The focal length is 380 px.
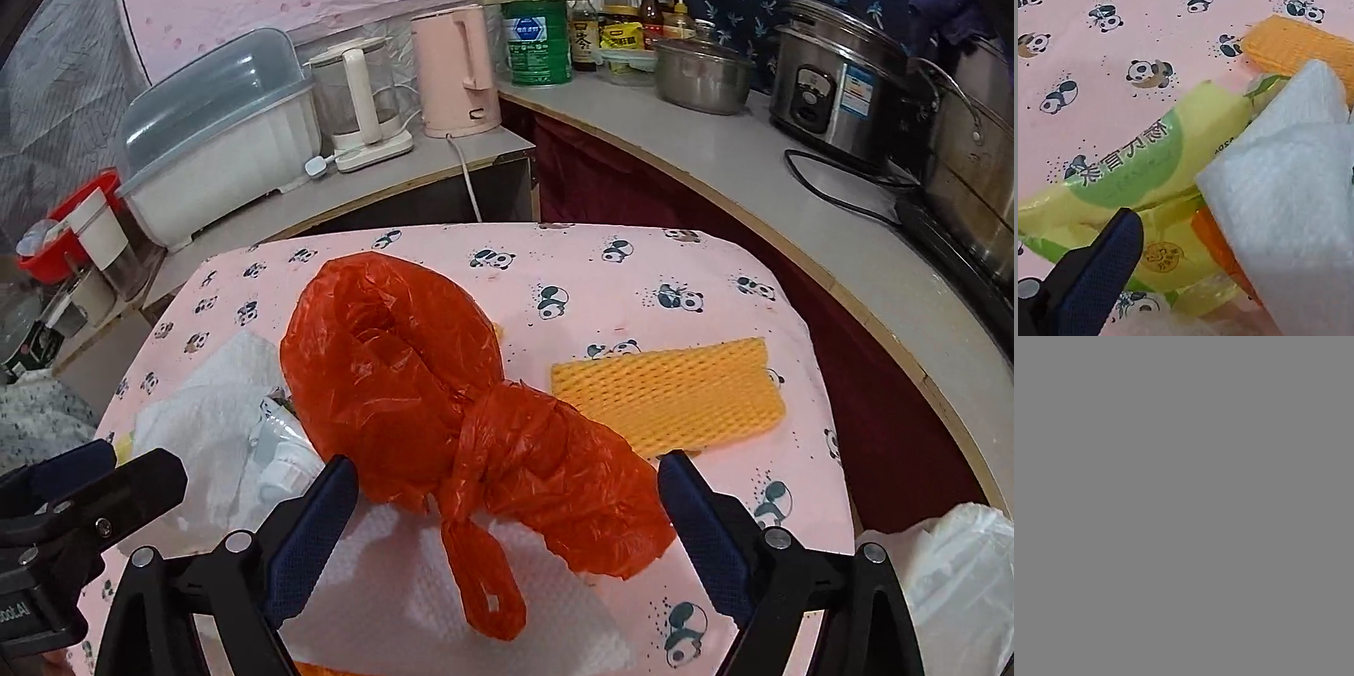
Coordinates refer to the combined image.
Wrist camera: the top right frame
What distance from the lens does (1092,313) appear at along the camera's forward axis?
92 mm

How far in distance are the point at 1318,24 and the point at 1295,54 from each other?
63mm

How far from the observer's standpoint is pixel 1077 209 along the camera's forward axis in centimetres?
15.8

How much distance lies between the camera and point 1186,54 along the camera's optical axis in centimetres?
28.6

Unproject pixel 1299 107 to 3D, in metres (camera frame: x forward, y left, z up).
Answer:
(0.144, -0.045, 0.024)

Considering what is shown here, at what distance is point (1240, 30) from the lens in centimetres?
29.6

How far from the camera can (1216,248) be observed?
15.3 cm

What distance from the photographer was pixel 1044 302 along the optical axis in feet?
0.267

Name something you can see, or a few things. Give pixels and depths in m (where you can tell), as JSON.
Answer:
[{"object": "yellow-green wrapper", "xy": [1123, 167], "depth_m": 0.161}, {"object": "white paper towel", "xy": [1321, 211]}, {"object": "tabletop", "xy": [1051, 21], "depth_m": 0.311}]

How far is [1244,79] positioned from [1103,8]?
14.9cm

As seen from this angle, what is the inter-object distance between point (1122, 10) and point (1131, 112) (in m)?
0.111

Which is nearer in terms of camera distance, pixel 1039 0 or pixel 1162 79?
pixel 1162 79

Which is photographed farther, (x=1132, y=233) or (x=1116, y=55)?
(x=1116, y=55)

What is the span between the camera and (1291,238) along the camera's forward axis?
122 mm

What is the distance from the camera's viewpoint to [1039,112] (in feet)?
0.879

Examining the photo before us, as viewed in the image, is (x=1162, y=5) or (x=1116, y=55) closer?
(x=1116, y=55)

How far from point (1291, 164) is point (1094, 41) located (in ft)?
0.750

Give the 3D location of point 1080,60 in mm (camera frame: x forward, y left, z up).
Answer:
(288, 88, 81)
